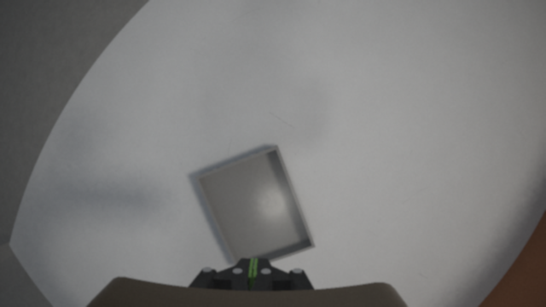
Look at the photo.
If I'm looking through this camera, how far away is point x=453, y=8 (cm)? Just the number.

27.2

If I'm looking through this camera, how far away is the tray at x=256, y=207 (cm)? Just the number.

29.2

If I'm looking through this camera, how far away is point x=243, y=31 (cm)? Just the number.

27.8

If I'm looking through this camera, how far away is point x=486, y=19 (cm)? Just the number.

27.2

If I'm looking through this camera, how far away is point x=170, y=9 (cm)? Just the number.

27.4

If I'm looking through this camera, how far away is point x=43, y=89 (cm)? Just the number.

112.6

